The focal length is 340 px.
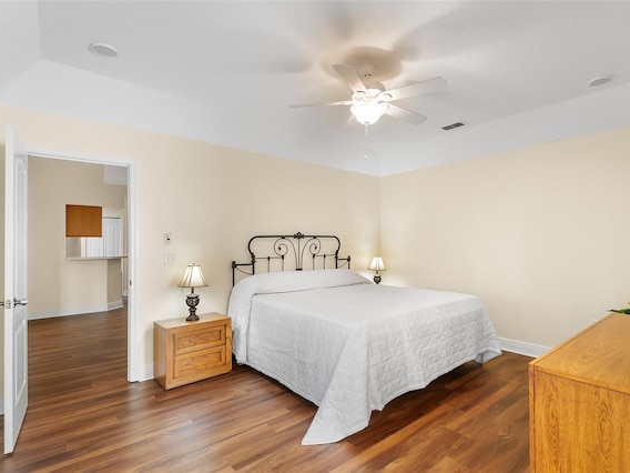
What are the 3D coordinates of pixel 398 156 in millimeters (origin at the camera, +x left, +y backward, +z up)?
(-1264, -5118, 1205)

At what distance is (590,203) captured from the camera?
3.38 metres

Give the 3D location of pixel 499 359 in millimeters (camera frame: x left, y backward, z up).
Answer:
(-2044, -3719, -1354)

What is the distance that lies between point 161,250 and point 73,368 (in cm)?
155

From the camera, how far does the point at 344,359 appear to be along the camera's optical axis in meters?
2.33

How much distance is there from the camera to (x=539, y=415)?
115 cm

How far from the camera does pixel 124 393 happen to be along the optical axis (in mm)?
3030

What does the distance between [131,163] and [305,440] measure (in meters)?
2.81

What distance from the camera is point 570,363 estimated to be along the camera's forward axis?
1.19m

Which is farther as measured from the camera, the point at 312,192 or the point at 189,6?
the point at 312,192

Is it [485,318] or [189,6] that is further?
[485,318]

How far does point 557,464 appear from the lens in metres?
1.10

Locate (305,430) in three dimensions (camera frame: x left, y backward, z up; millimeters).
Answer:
(61, -2368, -1328)

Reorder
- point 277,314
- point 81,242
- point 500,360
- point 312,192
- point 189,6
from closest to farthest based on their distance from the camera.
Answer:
point 189,6 < point 277,314 < point 500,360 < point 312,192 < point 81,242

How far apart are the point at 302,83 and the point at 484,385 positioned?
3129mm

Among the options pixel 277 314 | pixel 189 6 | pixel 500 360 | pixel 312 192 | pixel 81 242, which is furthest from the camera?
pixel 81 242

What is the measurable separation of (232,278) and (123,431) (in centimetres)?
181

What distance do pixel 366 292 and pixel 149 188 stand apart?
2.46m

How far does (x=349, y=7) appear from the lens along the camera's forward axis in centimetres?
203

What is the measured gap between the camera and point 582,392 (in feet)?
3.49

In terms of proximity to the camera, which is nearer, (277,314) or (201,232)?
(277,314)

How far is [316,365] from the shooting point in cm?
259

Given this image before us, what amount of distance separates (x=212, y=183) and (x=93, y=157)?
108cm
